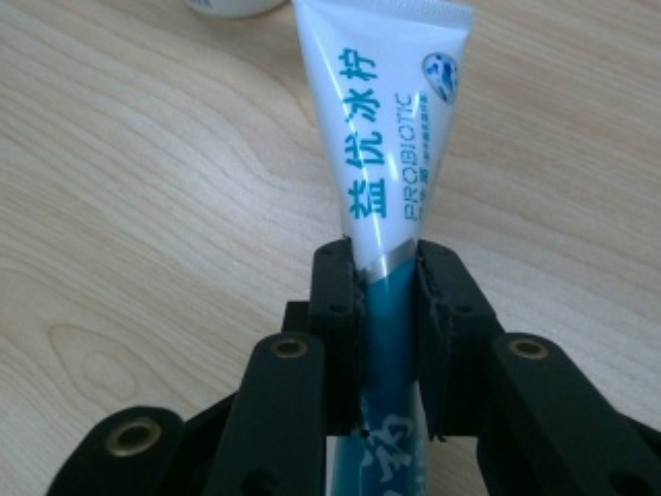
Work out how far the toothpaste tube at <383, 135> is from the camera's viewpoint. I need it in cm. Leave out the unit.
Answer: 9.1
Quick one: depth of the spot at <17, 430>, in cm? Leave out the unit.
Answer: 16.5
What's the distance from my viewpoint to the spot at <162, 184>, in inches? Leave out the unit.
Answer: 7.1
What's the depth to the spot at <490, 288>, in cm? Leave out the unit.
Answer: 15.0
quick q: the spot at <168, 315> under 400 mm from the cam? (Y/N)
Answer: Y
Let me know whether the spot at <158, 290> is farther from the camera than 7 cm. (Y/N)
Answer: Y
